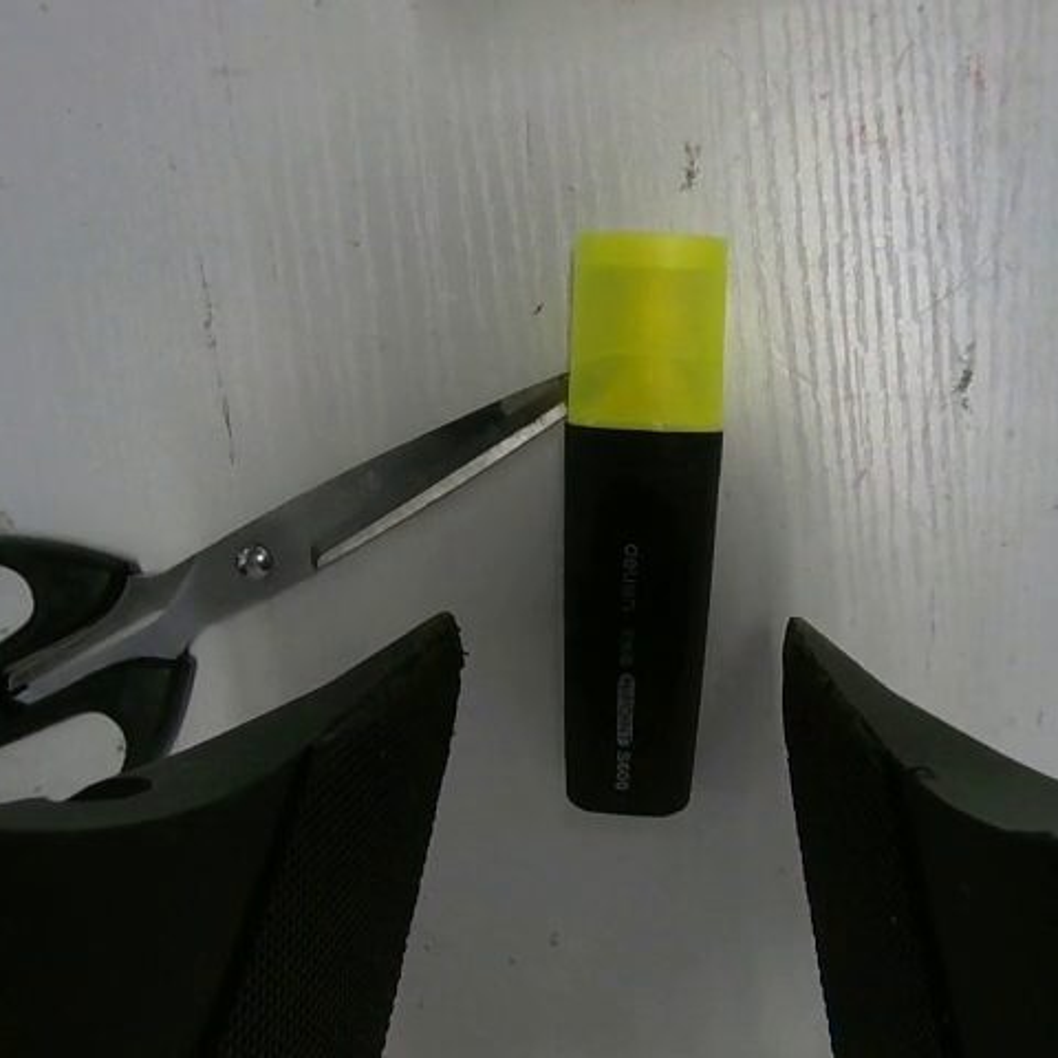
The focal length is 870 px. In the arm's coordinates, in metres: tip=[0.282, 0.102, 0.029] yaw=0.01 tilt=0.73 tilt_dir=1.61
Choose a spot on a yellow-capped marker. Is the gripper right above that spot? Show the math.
Yellow-capped marker: at (644, 640)
Going straight down, the gripper lands at: (618, 630)
Gap right in the image ~ 0.004 m
Gap up in the image ~ -0.002 m
Image right, in the arm's axes = (cos(yaw), sin(yaw)) = (cos(0.01), sin(0.01)) = (1.000, 0.010)
Image up, in the arm's axes = (-sin(yaw), cos(yaw)) = (-0.010, 1.000)
Move = gap right * image right + gap up * image up = 0.004 * (1.000, 0.010) + (-0.002) * (-0.010, 1.000) = (0.004, -0.002) m
New position = tip + move = (0.282, 0.102) + (0.004, -0.002) = (0.286, 0.100) m
Length of the move = sqrt(0.004**2 + (-0.002)**2) = 0.004 m
Lined up (within 0.02 m)? 0.004 < 0.02, so yes
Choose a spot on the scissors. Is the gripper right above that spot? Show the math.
Scissors: at (278, 552)
Going straight down, the gripper lands at: (618, 630)
Gap right in the image ~ -0.067 m
Gap up in the image ~ 0.011 m
Image right, in the arm's axes = (cos(yaw), sin(yaw)) = (cos(0.01), sin(0.01)) = (1.000, 0.010)
Image up, in the arm's axes = (-sin(yaw), cos(yaw)) = (-0.010, 1.000)
Move = gap right * image right + gap up * image up = -0.067 * (1.000, 0.010) + 0.011 * (-0.010, 1.000) = (-0.067, 0.010) m
New position = tip + move = (0.282, 0.102) + (-0.067, 0.010) = (0.215, 0.112) m
Length of the move = sqrt((-0.067)**2 + 0.010**2) = 0.068 m
Lined up (within 0.02 m)? 0.068 >= 0.02, so no
